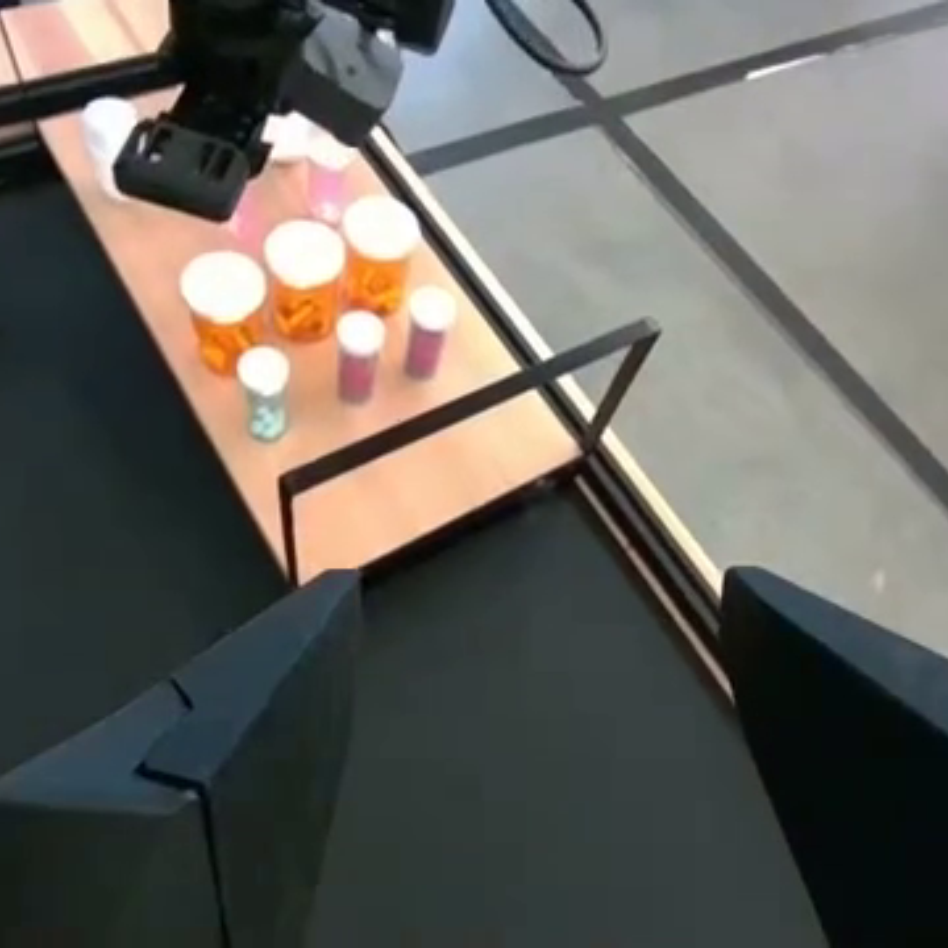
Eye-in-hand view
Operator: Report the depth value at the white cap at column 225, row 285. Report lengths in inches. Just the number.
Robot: 18.7
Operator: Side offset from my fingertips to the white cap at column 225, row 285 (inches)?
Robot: left 6.0
